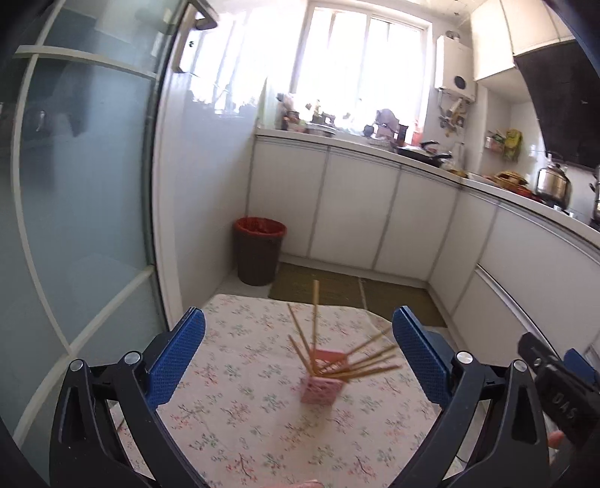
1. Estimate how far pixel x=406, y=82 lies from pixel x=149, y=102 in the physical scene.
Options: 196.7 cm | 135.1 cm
196.7 cm
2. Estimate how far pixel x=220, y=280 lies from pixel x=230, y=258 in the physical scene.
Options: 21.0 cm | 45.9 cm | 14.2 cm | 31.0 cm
14.2 cm
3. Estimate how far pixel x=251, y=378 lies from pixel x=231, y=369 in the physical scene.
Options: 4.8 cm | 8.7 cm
4.8 cm
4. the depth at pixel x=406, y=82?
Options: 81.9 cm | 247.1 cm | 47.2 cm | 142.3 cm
142.3 cm
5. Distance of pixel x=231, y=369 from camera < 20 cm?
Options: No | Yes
No
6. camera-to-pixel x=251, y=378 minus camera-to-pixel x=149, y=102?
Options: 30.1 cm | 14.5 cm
14.5 cm
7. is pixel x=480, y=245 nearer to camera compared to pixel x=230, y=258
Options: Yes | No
Yes
